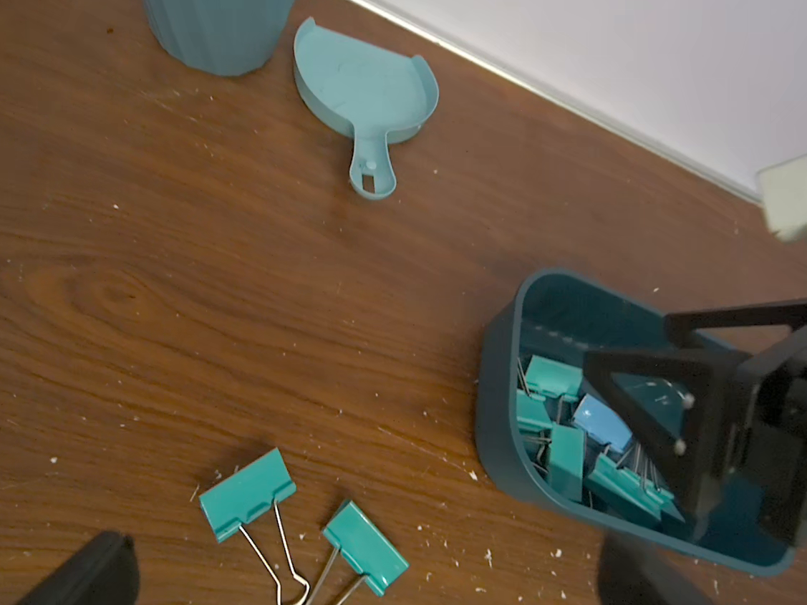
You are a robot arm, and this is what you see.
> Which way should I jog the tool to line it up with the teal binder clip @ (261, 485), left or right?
left
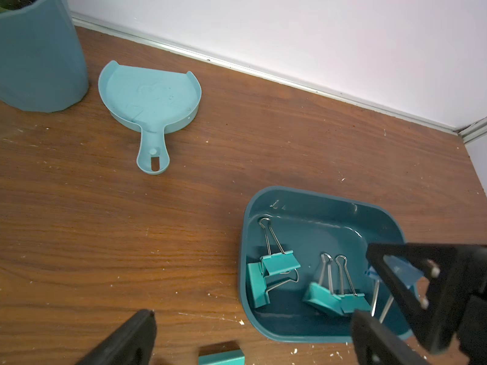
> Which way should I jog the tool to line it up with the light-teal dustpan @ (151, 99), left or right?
left
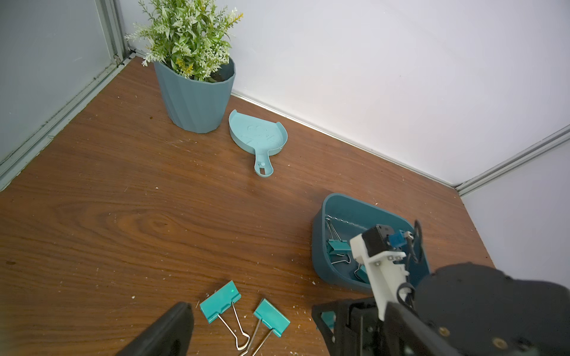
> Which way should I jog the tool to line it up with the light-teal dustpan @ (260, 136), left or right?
left
